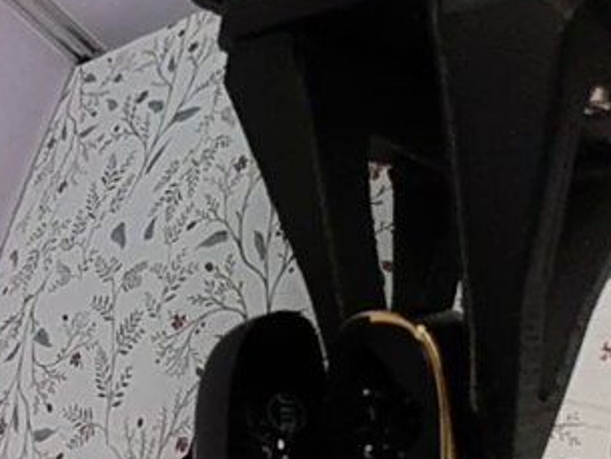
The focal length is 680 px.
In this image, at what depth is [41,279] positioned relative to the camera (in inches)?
24.80

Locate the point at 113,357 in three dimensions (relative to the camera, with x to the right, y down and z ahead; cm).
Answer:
(-15.2, 10.2, 52.1)

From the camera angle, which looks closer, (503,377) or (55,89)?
(503,377)

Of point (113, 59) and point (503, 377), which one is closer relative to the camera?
point (503, 377)

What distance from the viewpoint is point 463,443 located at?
0.098 metres

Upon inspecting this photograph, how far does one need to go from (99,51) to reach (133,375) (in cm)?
53.6

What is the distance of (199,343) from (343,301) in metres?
0.382

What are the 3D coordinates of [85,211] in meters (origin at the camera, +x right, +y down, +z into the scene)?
(-0.215, -0.017, 0.644)

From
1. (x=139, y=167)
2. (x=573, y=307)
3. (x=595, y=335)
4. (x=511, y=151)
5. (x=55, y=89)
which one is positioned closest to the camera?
(x=511, y=151)

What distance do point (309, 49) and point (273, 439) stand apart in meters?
0.064

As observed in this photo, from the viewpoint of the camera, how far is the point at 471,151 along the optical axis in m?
0.093

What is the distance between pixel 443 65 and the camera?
9.2cm

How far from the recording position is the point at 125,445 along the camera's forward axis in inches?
18.45

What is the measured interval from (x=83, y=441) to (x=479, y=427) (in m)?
0.462

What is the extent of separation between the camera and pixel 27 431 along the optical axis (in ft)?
1.757

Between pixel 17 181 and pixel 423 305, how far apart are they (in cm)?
73.4

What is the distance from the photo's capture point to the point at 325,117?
11.4 centimetres

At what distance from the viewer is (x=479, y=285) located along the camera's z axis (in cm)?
9.6

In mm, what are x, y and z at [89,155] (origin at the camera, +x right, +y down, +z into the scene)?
(-228, -78, 693)

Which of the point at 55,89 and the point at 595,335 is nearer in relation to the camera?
the point at 595,335

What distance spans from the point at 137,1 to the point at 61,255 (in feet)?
1.132

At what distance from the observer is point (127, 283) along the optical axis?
55.6 centimetres

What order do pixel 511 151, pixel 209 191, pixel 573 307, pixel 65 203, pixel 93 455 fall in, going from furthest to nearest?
pixel 65 203, pixel 209 191, pixel 93 455, pixel 573 307, pixel 511 151
